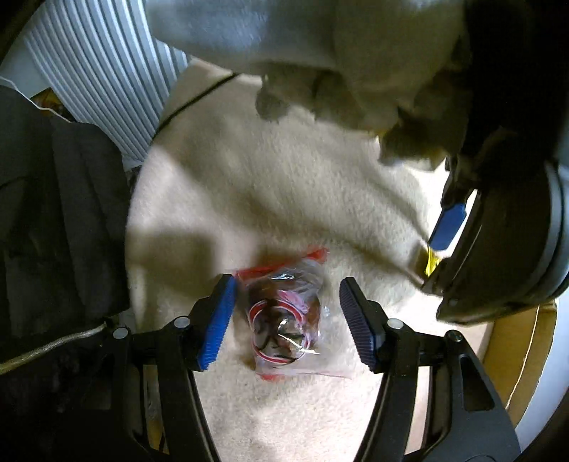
Prompt: Given pixel 403,199 and pixel 462,215, return the one closer to the camera.
Response: The closer one is pixel 462,215.

Prompt: Given pixel 174,273 and pixel 233,107, return the one closer to the camera.
Response: The closer one is pixel 174,273.

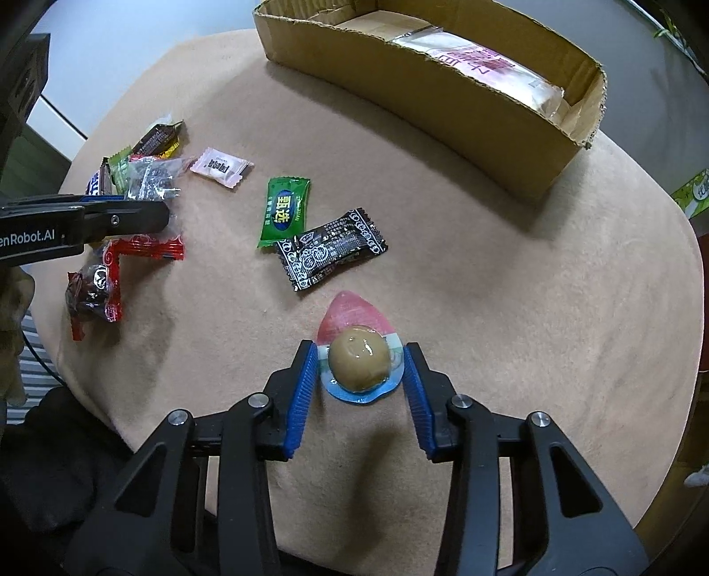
Prompt: Given pixel 451,325 and pixel 387,160, return the one closer to the camera.
Response: The closer one is pixel 451,325.

Prompt: Given pixel 331,403 and pixel 275,418, return the one closer to the camera.
Response: The closer one is pixel 275,418.

